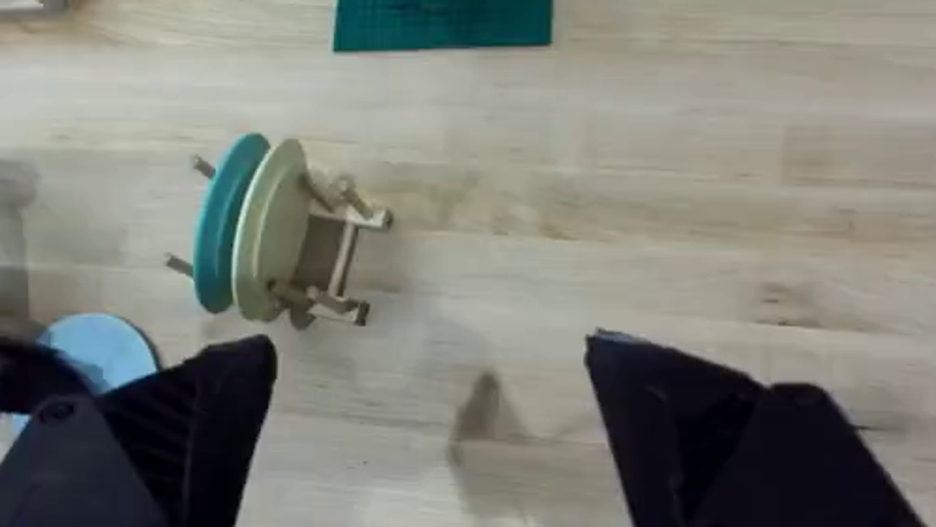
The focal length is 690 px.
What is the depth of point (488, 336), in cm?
45.6
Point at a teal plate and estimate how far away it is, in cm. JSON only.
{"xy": [250, 150], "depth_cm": 40.1}
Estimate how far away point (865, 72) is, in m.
0.445
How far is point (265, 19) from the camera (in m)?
0.535
